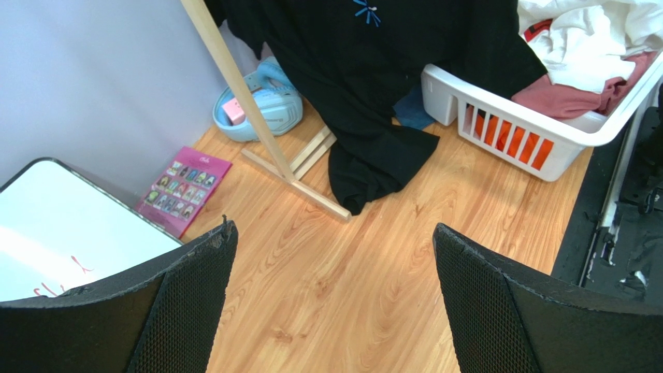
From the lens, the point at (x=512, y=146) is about fifty-two centimetres away.
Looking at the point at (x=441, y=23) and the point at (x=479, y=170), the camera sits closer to the point at (x=441, y=23).
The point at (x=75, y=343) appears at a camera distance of six centimetres.
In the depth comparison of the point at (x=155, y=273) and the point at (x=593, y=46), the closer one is the point at (x=155, y=273).
